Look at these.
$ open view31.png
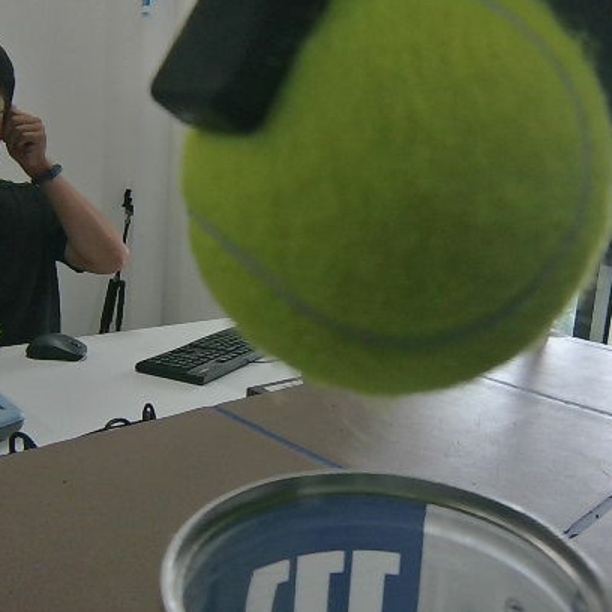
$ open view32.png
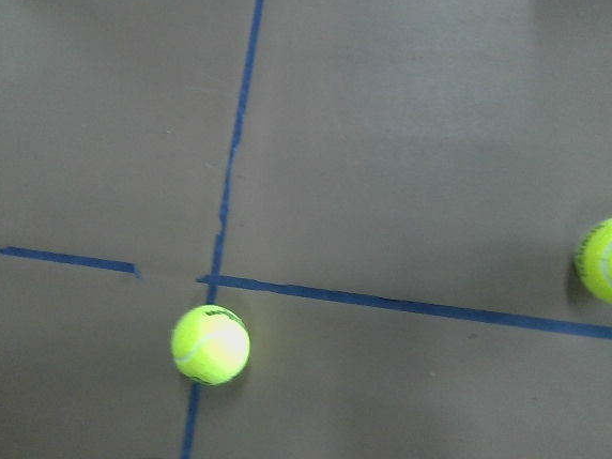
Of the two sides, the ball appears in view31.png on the right.
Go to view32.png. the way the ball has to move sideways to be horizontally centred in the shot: right.
